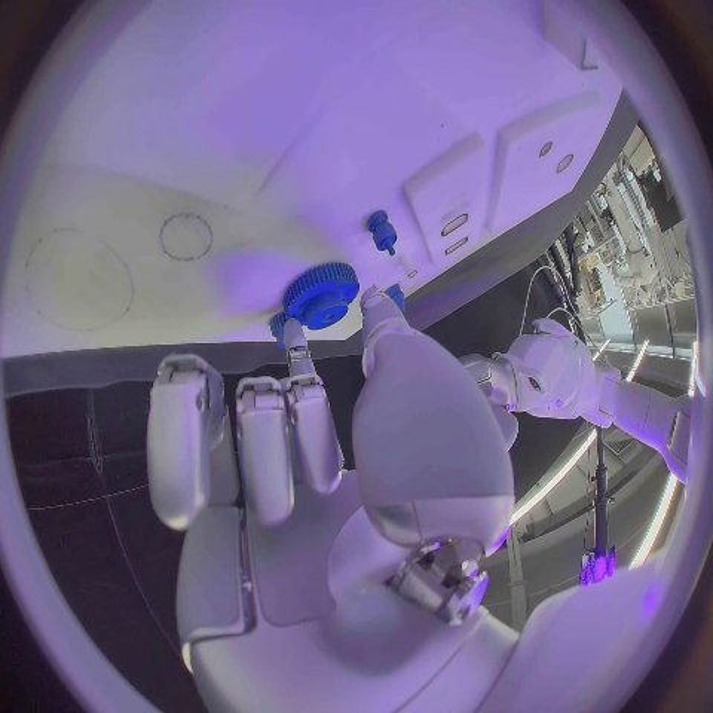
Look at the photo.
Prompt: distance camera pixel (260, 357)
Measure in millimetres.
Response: 235 mm.

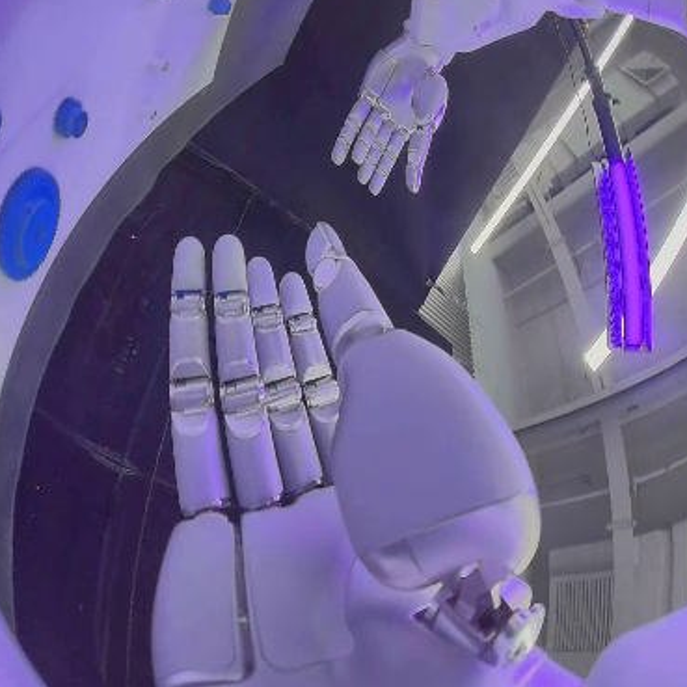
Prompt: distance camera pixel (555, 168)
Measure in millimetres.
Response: 2046 mm.

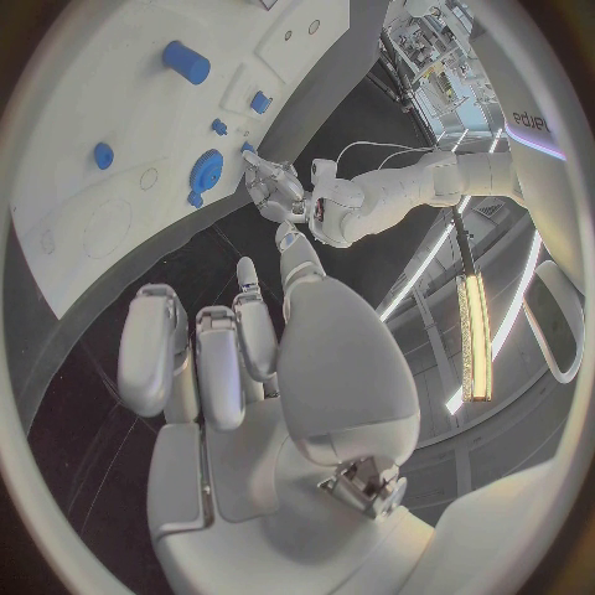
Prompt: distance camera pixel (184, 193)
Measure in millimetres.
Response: 209 mm.

